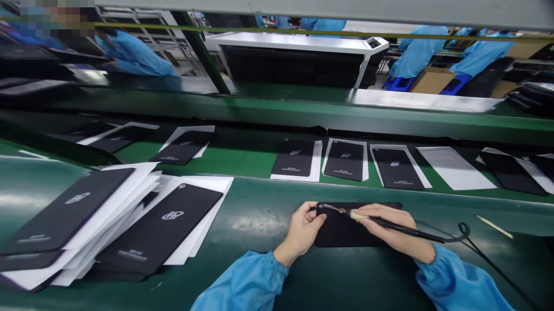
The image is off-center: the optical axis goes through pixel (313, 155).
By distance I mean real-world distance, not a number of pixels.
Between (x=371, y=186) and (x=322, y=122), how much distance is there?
40.9 cm

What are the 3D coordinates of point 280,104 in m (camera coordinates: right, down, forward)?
(-0.179, -0.369, 0.751)

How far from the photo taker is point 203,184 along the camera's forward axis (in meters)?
0.39

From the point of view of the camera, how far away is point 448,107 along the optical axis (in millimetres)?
823

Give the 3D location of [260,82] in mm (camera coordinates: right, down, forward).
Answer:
(-386, -710, 1004)

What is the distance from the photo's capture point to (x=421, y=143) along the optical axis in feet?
1.97

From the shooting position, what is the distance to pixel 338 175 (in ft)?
1.46

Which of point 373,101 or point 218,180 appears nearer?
point 218,180

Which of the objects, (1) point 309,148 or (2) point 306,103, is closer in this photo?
(1) point 309,148

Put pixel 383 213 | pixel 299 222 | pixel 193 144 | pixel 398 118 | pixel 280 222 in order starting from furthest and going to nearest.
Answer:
pixel 398 118 > pixel 193 144 > pixel 280 222 > pixel 299 222 > pixel 383 213

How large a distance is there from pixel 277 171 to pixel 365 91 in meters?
1.05

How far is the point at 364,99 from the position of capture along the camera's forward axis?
2.935 feet

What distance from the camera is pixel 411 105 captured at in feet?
2.68

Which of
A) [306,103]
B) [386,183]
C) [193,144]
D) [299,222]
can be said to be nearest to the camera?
[299,222]

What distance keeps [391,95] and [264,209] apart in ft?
3.78

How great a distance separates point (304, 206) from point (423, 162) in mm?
495

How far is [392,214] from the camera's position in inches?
9.41

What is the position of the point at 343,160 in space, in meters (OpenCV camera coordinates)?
(0.109, 0.023, 0.493)

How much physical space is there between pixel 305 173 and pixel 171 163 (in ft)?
1.50

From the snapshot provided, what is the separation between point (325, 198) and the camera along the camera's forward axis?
0.39m

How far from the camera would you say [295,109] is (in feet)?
2.34

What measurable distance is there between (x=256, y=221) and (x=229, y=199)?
4.40 inches

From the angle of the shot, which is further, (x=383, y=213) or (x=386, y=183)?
(x=386, y=183)
